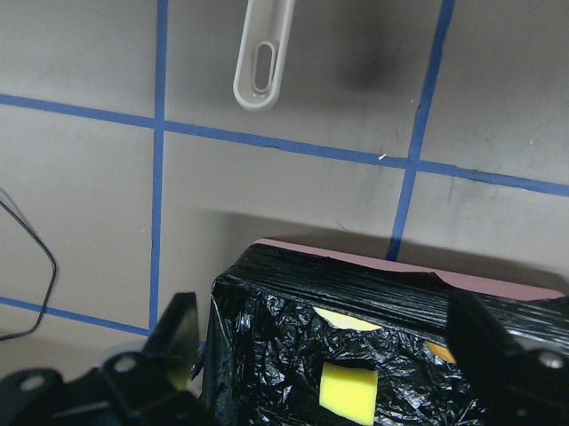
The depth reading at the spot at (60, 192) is 0.428 m.
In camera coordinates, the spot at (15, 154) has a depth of 0.426 m.
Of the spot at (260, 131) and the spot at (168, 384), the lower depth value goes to the spot at (168, 384).
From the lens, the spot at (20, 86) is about 0.407 m away.
